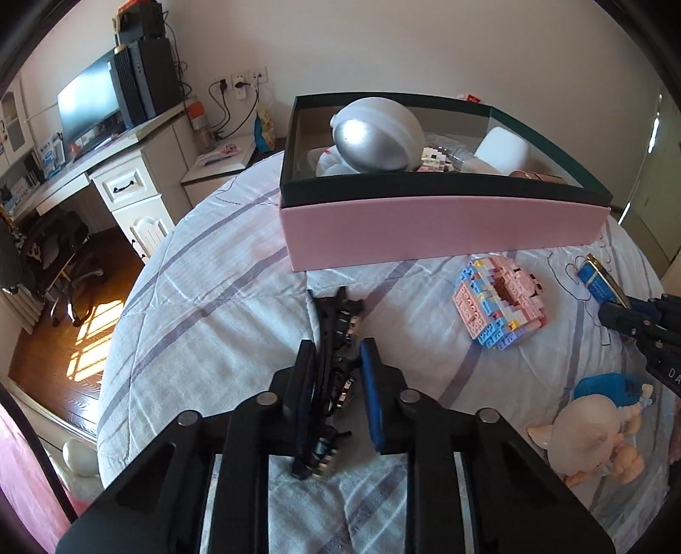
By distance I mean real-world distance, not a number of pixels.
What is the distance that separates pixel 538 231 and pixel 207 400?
0.758ft

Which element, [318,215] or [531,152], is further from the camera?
[531,152]

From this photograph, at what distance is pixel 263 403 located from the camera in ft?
0.240

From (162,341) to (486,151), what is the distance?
298 millimetres

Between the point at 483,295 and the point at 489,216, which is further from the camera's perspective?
the point at 489,216

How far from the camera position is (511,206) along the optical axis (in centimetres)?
12.9

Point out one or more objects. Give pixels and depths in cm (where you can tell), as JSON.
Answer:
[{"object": "pink block toy", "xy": [500, 305], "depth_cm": 10.8}, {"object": "doll", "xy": [596, 435]}, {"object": "striped bed cover", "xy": [204, 307], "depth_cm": 13.8}, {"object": "black hair clip", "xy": [334, 341], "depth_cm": 11.7}]

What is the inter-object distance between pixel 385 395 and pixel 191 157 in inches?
48.70

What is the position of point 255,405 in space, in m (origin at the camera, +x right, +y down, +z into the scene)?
(-0.025, 0.038, 0.072)

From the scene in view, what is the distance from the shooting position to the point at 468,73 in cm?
88.6

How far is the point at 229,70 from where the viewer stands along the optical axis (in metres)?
0.841

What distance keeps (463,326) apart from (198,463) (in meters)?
0.131

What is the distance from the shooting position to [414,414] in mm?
69

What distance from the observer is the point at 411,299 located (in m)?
0.138

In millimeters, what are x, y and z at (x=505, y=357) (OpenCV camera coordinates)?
(88, 40, 111)

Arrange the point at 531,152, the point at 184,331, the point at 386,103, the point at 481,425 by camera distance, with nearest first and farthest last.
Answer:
the point at 481,425 → the point at 386,103 → the point at 184,331 → the point at 531,152

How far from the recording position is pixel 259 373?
0.373 ft

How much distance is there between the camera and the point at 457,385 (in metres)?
0.105
